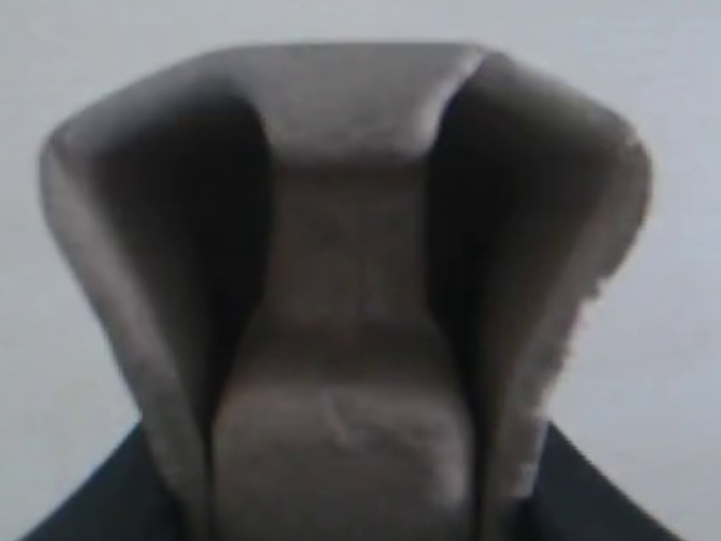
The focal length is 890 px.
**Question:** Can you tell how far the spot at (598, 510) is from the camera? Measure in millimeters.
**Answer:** Approximately 79 mm.

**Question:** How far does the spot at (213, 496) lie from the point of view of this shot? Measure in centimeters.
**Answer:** Approximately 8.2 cm.

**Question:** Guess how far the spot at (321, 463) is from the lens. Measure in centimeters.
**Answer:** Approximately 7.9 cm.

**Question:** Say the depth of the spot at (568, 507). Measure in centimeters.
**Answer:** 7.9 cm.

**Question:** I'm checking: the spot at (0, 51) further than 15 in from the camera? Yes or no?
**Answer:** no

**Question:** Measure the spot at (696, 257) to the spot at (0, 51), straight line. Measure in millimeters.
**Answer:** About 263 mm.

